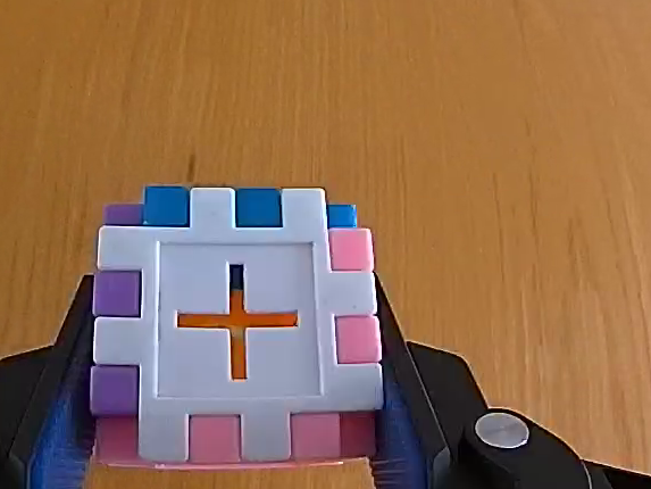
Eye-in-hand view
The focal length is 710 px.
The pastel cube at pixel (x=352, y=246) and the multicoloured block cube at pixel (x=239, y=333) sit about twenty-one millimetres from each other.
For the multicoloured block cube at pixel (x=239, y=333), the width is thirty-eight millimetres.
